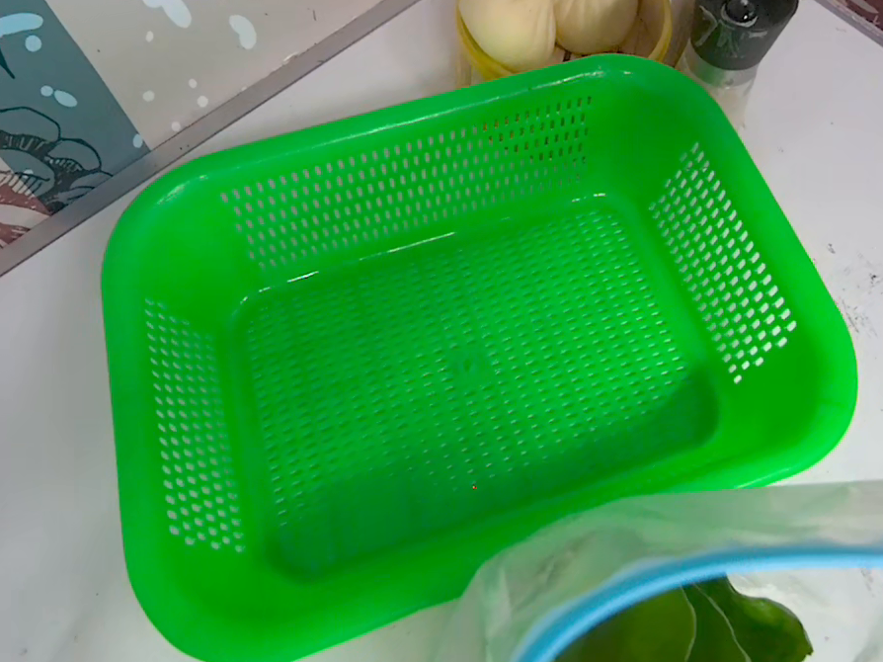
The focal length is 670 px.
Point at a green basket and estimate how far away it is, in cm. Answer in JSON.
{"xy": [468, 313], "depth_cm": 46.1}
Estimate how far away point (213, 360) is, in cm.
42.8
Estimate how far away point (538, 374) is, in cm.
44.5
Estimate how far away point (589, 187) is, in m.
0.493
